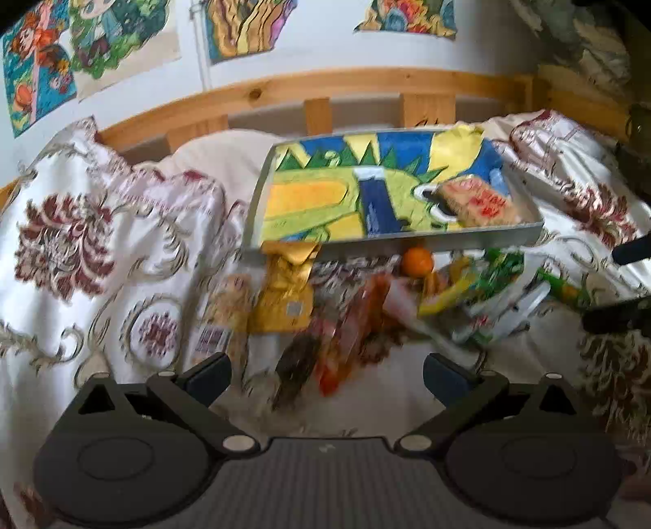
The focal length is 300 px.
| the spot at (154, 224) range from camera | 33.7 centimetres. |
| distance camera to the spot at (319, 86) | 45.5 centimetres. |
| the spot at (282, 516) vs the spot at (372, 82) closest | The spot at (282, 516). |
